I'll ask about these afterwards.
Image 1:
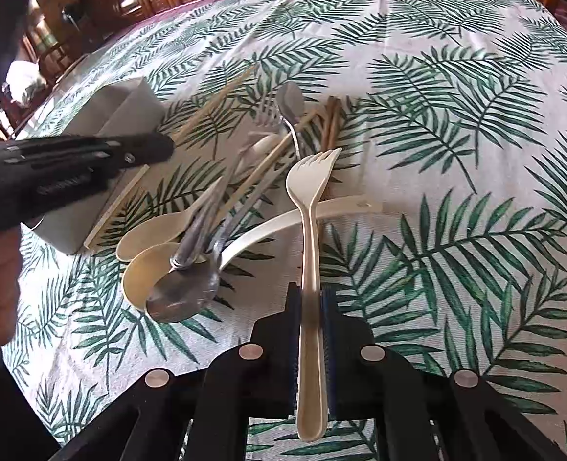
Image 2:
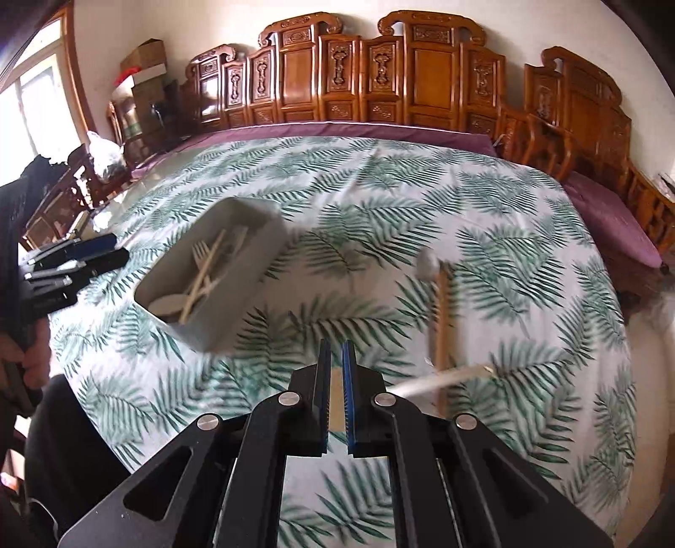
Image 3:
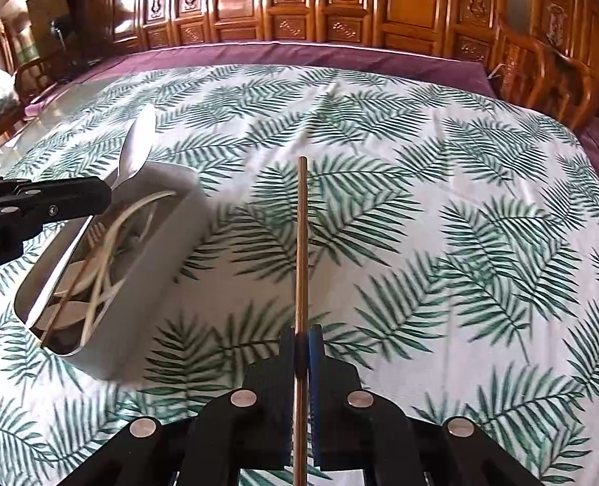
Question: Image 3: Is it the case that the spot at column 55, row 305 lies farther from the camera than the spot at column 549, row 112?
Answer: No.

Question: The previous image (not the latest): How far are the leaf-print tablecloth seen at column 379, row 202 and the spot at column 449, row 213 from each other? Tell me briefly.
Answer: Roughly 112mm.

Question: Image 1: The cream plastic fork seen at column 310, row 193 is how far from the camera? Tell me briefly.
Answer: 144mm.

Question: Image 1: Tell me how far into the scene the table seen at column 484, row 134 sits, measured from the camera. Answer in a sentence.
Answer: Its depth is about 185mm.

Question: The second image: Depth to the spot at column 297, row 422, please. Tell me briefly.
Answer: 72mm, roughly.

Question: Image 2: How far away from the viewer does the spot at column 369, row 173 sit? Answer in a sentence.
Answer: The spot at column 369, row 173 sits about 468mm away.

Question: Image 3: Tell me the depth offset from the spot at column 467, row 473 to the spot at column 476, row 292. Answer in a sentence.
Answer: The spot at column 476, row 292 is 203mm farther back.

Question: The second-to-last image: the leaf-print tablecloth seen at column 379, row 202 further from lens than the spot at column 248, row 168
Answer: No.

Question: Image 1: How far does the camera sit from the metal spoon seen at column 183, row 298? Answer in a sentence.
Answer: It's roughly 161mm from the lens.

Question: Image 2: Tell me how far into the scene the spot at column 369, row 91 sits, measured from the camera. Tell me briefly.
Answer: 1006mm.

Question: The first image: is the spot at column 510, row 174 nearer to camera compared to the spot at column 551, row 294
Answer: No.

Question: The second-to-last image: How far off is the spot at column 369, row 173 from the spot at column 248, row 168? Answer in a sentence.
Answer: They're about 289mm apart.

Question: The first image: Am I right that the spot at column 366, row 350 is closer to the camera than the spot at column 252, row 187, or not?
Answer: Yes.

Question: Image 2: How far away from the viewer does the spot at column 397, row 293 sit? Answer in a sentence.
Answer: That's 279mm.

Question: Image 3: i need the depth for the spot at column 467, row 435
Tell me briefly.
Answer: About 61mm from the camera.

